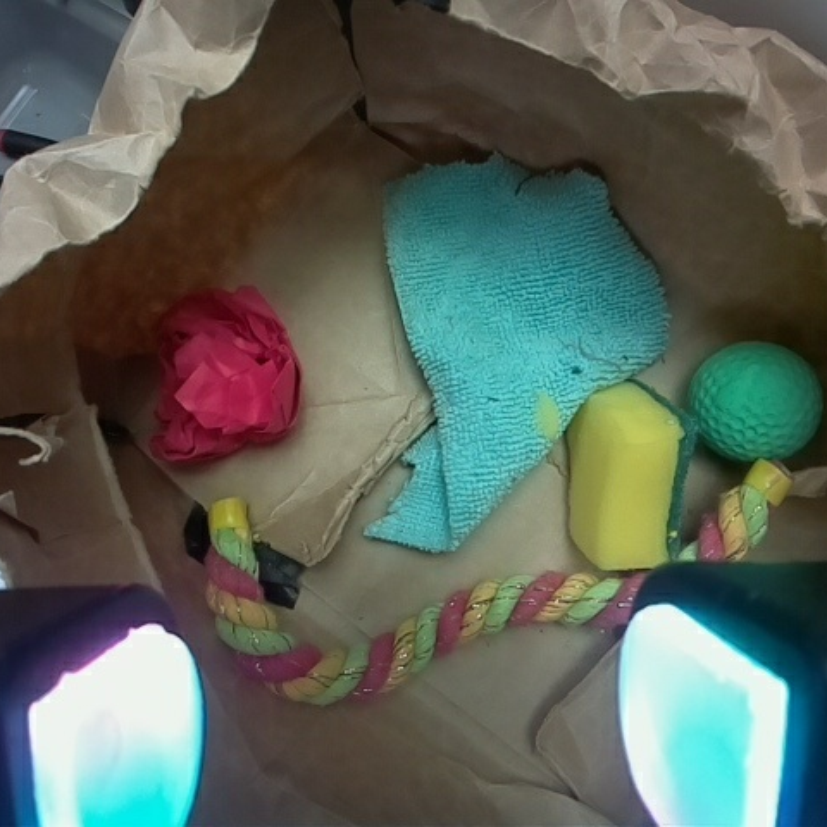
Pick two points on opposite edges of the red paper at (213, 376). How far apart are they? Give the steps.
Physical span ~ 4.2 cm
Edges: (161, 376), (298, 376)
Apparent span = 298 - 161 = 137 px
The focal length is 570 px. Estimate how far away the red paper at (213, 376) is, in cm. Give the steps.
Depth = focal length * physical span / apparent span = 570 * 4.2 / 137 = 17.5 cm
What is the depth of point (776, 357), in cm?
16.9
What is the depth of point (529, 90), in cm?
16.2
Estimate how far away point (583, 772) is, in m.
0.193
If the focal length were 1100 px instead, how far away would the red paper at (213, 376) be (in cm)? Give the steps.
Depth = focal length * physical span / apparent span = 1100 * 4.2 / 137 = 33.7 cm
